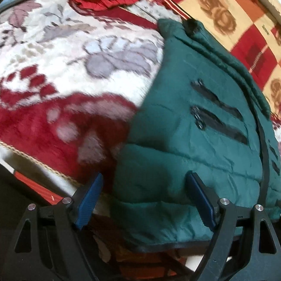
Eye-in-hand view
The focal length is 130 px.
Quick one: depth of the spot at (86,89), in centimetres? 12.9 cm
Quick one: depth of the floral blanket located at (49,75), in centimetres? 12.3 cm
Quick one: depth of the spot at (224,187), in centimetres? 11.5 cm
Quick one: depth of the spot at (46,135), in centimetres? 11.1 cm
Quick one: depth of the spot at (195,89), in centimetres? 14.5 cm
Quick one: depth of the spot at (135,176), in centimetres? 9.9 cm
